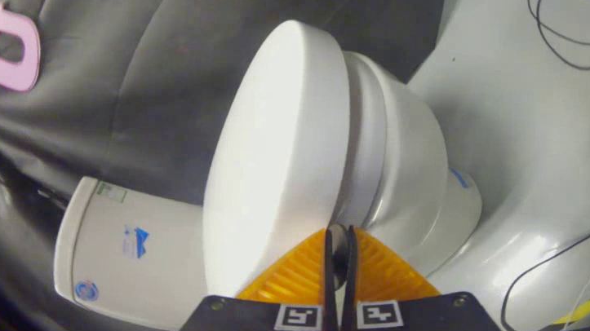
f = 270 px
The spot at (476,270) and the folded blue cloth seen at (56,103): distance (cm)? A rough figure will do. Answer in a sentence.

I can't answer that: there isn't a folded blue cloth in the photo.

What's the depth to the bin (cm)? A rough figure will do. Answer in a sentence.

No bin in view, so I can't say.

